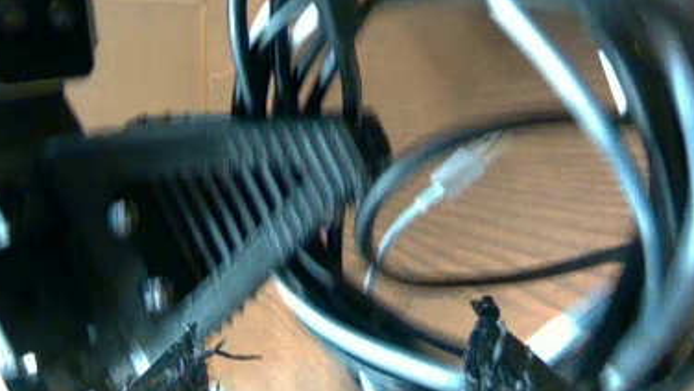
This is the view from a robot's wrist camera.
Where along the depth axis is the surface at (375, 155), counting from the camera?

about 13.9 centimeters

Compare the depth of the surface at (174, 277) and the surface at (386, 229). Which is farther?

the surface at (386, 229)

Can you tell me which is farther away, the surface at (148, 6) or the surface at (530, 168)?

the surface at (148, 6)

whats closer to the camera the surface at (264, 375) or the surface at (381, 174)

the surface at (381, 174)

